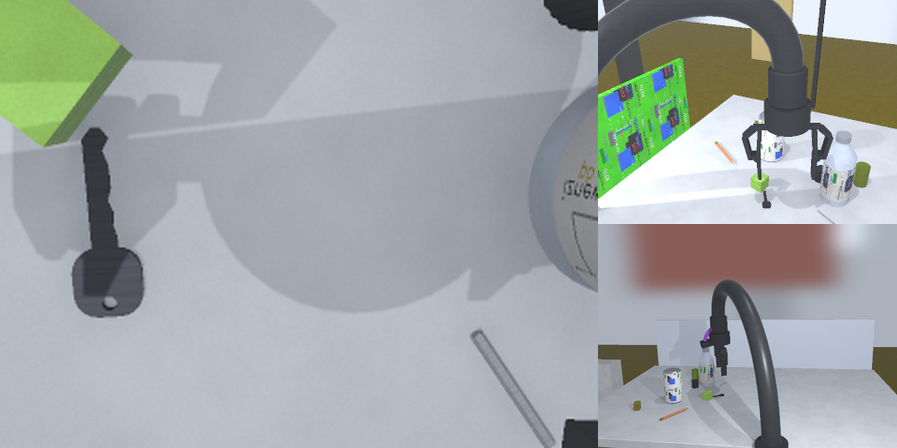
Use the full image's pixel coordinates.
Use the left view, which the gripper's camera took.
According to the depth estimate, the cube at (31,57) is 6 inches from the camera.
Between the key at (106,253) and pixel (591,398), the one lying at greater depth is pixel (591,398).
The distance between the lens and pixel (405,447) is 8 inches.
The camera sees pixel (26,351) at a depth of 8 inches.
